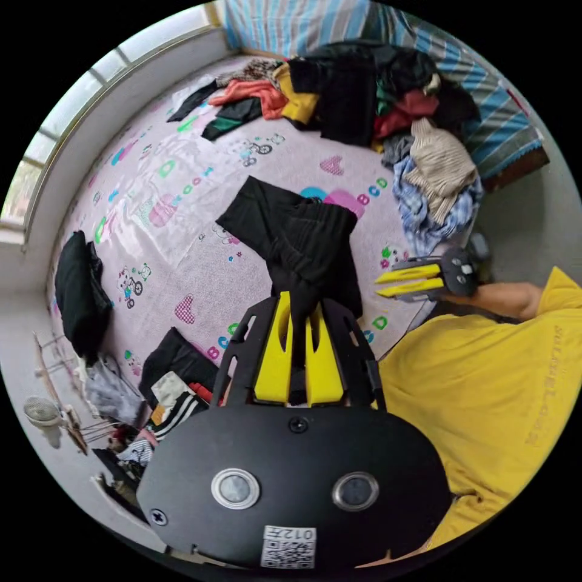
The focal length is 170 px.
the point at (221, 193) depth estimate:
51.9 cm
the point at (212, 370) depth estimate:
50.2 cm
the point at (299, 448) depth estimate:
4.0 cm
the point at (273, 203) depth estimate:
50.8 cm
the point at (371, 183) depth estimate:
50.9 cm
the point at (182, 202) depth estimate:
52.2 cm
